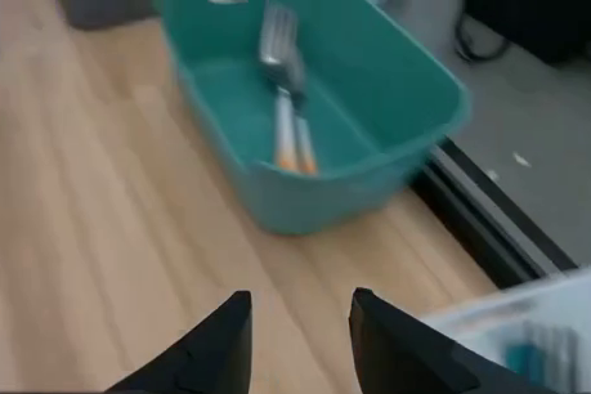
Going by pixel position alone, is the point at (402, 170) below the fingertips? no
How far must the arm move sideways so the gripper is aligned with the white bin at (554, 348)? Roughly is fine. right: 14cm
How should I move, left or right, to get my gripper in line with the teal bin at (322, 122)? right
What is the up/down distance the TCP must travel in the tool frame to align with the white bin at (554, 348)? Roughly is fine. down: 8cm
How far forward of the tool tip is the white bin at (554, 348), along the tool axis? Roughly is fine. 9cm
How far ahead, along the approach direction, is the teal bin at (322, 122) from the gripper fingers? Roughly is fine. 24cm
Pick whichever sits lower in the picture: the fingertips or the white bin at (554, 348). the white bin at (554, 348)
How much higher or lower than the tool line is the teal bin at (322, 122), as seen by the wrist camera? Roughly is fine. up: 2cm
